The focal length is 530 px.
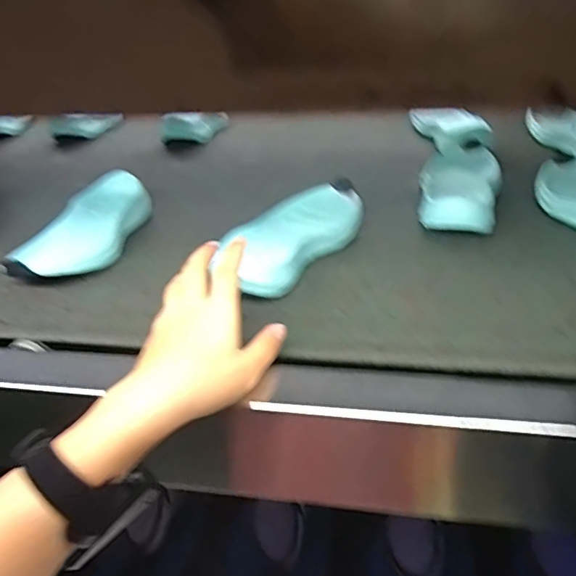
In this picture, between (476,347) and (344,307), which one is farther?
(344,307)

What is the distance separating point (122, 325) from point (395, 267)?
25.7 centimetres

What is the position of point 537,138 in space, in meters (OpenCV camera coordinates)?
(0.356, -0.212, 0.756)

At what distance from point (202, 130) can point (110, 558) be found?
0.645m

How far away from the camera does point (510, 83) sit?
0.124m

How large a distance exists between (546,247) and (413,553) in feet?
1.483

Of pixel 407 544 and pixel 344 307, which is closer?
pixel 344 307

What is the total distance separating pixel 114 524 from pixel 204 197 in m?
0.481

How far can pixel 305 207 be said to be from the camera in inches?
22.13

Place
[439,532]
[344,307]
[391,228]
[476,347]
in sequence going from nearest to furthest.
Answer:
[476,347] → [344,307] → [391,228] → [439,532]

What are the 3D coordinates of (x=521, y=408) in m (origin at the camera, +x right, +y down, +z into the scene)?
(0.147, 0.076, 0.335)

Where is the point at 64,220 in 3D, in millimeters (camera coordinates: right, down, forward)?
(-232, -70, 550)

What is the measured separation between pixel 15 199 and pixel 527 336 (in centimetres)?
70.2

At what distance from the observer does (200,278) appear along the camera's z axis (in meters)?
0.375

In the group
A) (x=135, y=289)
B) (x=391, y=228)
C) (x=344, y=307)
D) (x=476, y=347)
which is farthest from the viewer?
(x=391, y=228)

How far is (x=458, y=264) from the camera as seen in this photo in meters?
0.503

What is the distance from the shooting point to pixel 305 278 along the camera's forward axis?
49.8 cm

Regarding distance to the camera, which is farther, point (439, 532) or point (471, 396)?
point (439, 532)

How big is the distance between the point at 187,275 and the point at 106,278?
17.2cm

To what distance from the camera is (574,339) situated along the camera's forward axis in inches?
15.48

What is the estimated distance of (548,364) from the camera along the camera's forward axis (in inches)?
14.73

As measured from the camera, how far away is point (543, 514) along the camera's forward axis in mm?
707

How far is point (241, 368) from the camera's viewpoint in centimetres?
34.3
